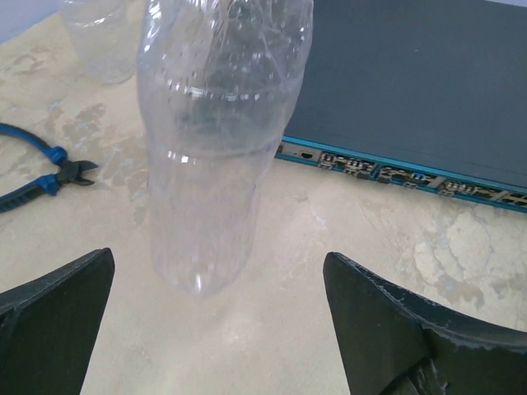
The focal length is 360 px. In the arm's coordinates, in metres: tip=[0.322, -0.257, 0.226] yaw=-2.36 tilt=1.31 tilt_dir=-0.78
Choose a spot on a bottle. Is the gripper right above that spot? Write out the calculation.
Bottle: pixel (224, 48)
Where the gripper would land: (226, 326)
Offset right in the image ≈ 0.003 m
Offset up in the image ≈ 0.050 m
Image right, in the arm's axes = (cos(yaw), sin(yaw)) = (cos(-2.36), sin(-2.36)) = (-0.710, -0.704)
Image up, in the arm's axes = (-sin(yaw), cos(yaw)) = (0.704, -0.710)
Move = offset right * image right + offset up * image up = 0.003 * (-0.710, -0.704) + 0.050 * (0.704, -0.710) = (0.033, -0.038) m
New position = tip + move = (0.322, -0.257) + (0.033, -0.038) = (0.355, -0.295) m
Distance to move = sqrt(0.033^2 + (-0.038)^2) = 0.050 m
Lined up (within 0.02 m)? 0.050 >= 0.02, so no
